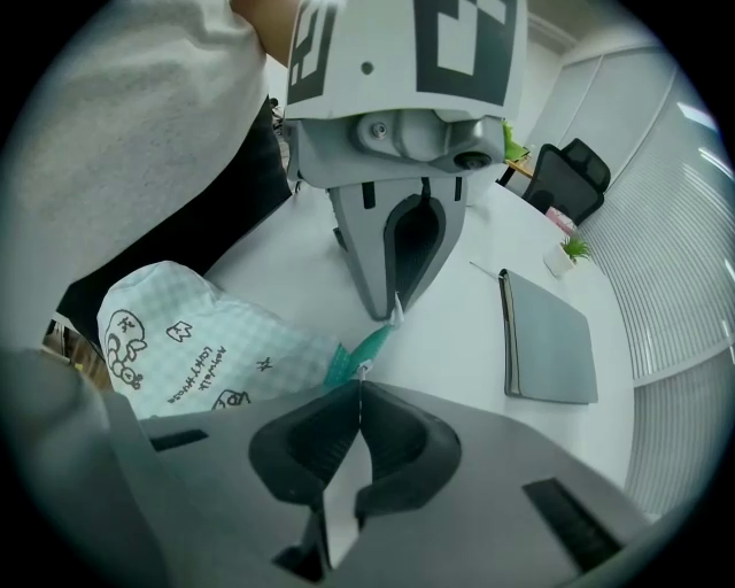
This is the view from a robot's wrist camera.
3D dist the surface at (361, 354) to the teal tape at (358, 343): 0.9 cm.
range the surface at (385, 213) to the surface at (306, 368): 9.7 cm.
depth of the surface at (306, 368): 9.6 cm.
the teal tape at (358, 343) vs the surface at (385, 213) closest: The surface at (385, 213).
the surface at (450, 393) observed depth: 12.3 cm.
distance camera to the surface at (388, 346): 13.8 cm.
